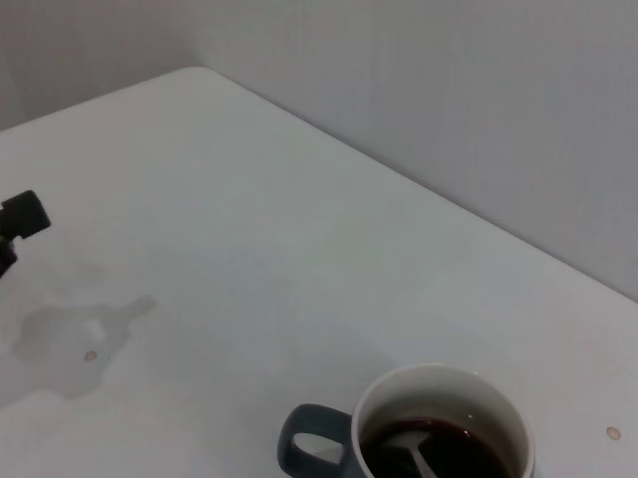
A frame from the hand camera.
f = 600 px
which farther point (102, 159) vs point (375, 335): point (102, 159)
point (140, 28) depth (from camera): 76.0cm
nearer item, point (289, 275) vs point (271, 387): point (271, 387)
Euclidean point (102, 159)–point (598, 356): 45.3cm
